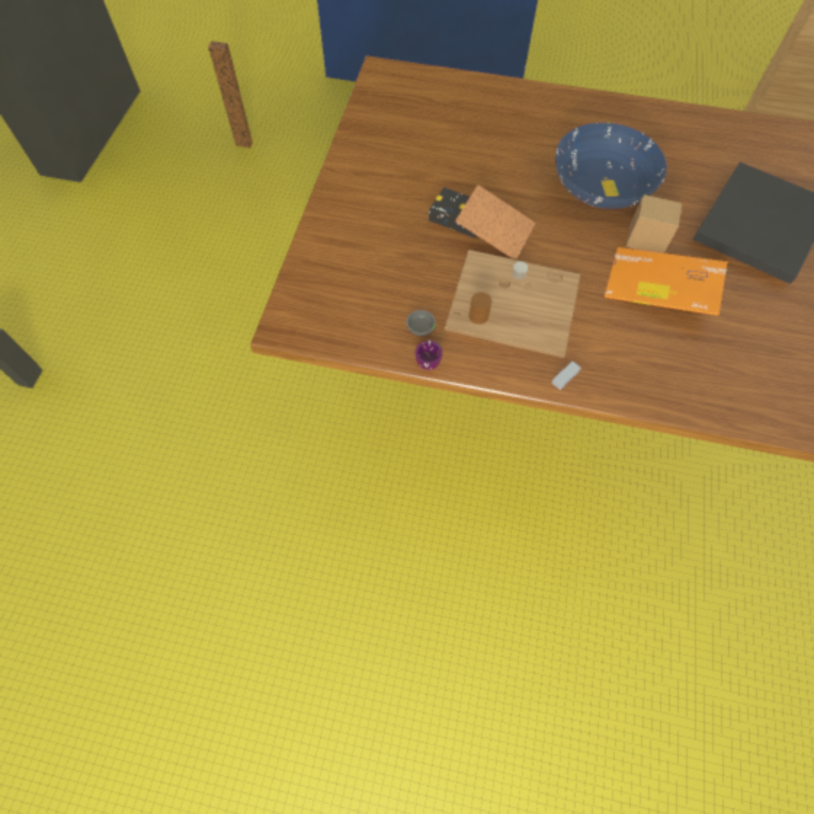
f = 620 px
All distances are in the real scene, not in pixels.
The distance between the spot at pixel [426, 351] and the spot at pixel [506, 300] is 18.3 cm.
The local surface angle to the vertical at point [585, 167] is 89 degrees.
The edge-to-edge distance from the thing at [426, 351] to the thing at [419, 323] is 2.2 cm.
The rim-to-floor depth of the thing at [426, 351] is 2.1 cm.
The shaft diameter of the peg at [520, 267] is 2.7 cm.
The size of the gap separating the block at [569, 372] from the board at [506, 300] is 1.8 cm.
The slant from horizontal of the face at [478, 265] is 0 degrees.
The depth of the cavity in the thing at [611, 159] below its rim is 5.7 cm.
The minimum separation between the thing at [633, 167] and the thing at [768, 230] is 10.9 cm.
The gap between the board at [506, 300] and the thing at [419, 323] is 1.9 cm.
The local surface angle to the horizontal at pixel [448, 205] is 0 degrees.
